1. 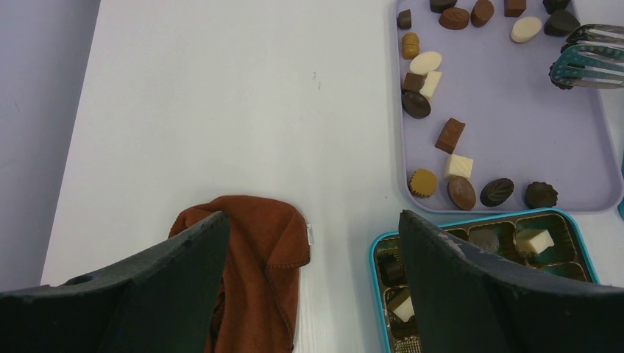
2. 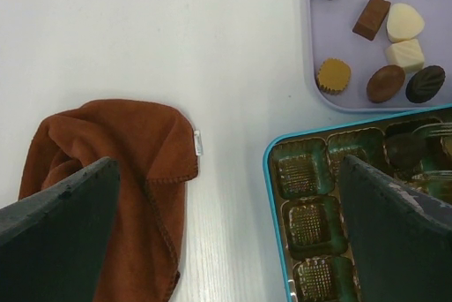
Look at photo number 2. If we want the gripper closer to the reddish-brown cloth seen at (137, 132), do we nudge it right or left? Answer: left
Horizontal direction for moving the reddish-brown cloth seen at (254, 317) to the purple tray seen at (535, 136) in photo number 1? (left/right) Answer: right
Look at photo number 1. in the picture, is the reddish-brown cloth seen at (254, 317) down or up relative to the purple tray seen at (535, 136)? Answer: down
